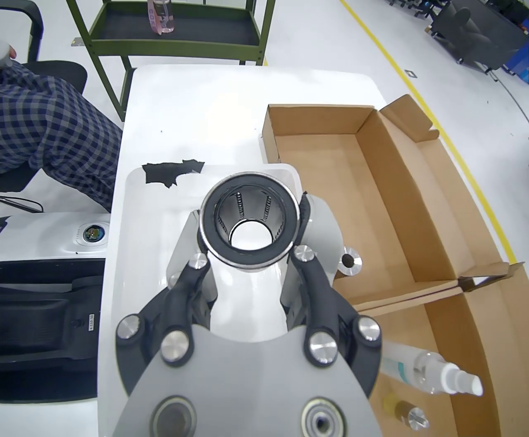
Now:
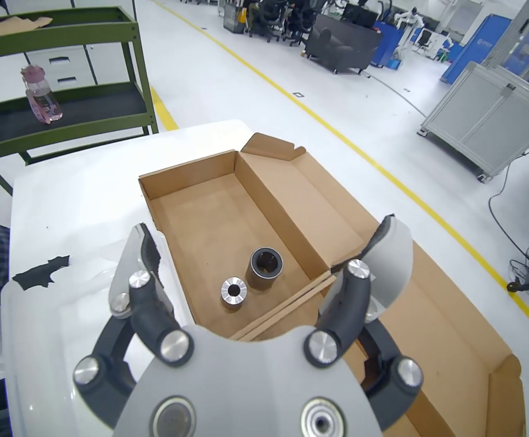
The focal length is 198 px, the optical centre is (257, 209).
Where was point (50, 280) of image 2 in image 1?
[174, 182]
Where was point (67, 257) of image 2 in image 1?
[201, 163]
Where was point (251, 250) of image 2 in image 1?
[360, 226]
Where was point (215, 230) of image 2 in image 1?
[325, 190]
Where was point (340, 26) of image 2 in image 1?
[483, 11]
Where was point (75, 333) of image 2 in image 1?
[174, 242]
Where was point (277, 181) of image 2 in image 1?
[409, 160]
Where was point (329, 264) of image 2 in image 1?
[456, 273]
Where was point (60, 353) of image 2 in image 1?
[155, 256]
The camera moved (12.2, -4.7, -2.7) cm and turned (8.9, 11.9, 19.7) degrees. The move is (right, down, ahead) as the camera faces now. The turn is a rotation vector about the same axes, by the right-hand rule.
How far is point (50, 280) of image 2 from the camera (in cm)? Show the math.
Match in image 1: (174, 182)
Lens distortion: too large to triangulate
Estimated depth ≈ 24.0 cm
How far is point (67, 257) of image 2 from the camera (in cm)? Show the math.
Match in image 1: (201, 163)
Lens distortion: too large to triangulate
Estimated depth ≈ 23.7 cm
